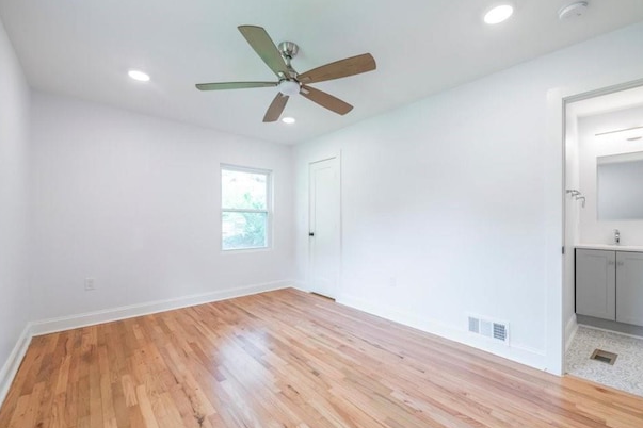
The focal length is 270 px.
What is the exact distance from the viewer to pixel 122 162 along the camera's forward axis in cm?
333

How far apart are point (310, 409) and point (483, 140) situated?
2.59 meters

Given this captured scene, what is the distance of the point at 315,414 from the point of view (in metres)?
1.64

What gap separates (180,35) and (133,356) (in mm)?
2614

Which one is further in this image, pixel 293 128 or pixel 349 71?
pixel 293 128

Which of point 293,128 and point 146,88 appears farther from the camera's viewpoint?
point 293,128

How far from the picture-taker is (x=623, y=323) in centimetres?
279

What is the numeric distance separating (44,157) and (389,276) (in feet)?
13.1

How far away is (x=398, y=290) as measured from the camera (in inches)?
125

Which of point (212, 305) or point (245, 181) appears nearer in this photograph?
point (212, 305)

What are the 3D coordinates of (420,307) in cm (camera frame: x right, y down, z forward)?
(107, 101, 295)

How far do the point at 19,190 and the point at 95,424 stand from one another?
7.10ft

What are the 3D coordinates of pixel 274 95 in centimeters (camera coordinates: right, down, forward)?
(-49, -125, 289)

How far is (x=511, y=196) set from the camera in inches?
92.4

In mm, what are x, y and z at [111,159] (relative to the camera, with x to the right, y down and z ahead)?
(-2491, -650, 3260)

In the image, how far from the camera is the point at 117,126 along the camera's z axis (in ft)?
10.8

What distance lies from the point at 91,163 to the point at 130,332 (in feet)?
6.40

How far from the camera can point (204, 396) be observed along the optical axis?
71.3 inches

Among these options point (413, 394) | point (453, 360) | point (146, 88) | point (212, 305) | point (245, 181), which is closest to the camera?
point (413, 394)

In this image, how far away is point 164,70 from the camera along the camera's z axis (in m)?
2.44

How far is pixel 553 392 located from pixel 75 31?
416 cm

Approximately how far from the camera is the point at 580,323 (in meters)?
3.07

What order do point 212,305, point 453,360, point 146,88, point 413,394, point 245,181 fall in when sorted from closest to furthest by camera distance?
point 413,394 < point 453,360 < point 146,88 < point 212,305 < point 245,181
